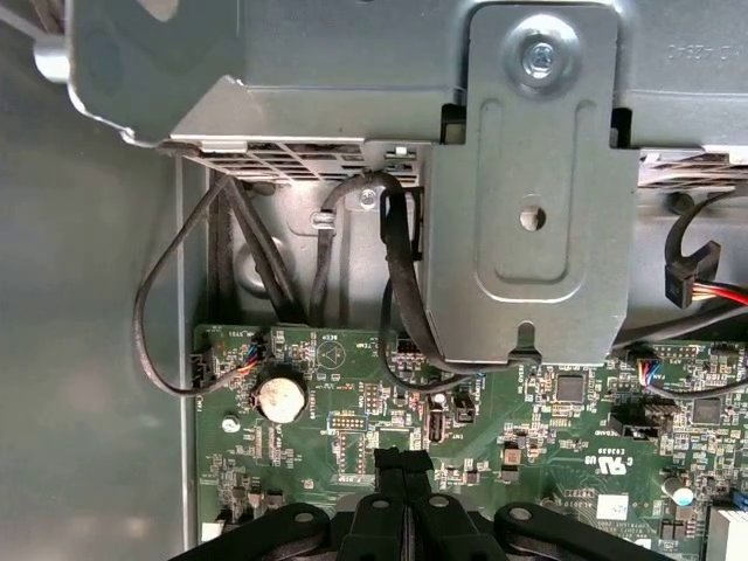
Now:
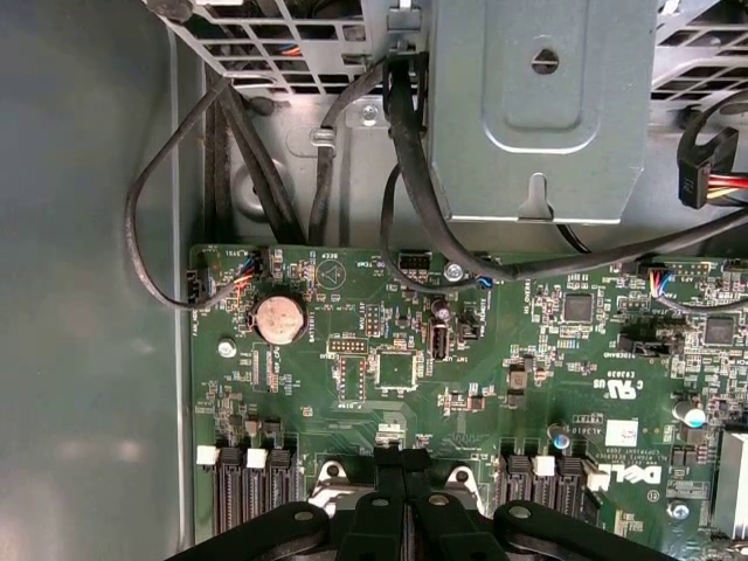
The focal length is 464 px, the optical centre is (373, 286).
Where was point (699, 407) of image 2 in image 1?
[687, 484]
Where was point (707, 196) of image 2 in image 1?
[692, 299]
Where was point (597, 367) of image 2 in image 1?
[589, 444]
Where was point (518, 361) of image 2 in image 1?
[512, 439]
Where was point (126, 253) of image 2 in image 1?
[134, 351]
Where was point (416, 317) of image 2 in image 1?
[413, 396]
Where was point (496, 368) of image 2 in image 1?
[490, 445]
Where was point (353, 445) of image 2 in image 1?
hidden
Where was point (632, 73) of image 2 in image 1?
[616, 229]
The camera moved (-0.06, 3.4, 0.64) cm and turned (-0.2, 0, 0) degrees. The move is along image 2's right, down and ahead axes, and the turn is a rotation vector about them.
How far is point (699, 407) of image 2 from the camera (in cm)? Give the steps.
Match in image 1: (687, 484)
Lens distortion: small
Without the rotation = (687, 484) rotated by (0.2, 0, 0) degrees = (687, 482)
Shift in y = 482 - 407 = 75 px
Pixels from centre = 482 - 286 = 196 px
Depth = (focal length * move down - pixels from centre * move ahead) / shift = (464 * 3.4 - 196 * 0.64) / 75 = (1577.6 - 125.44) / 75 = 1452.16 / 75 = 19.4 cm
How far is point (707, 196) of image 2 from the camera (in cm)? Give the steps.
Match in image 1: (692, 299)
Lens distortion: small
Without the rotation = (692, 299) rotated by (0.2, 0, 0) degrees = (692, 297)
Shift in y = 297 - 196 = 101 px
Pixels from centre = 297 - 286 = 11 px
Depth = (focal length * move down - pixels from centre * move ahead) / shift = (464 * 3.4 - 11 * 0.64) / 101 = (1577.6 - 7.04) / 101 = 1570.56 / 101 = 15.6 cm
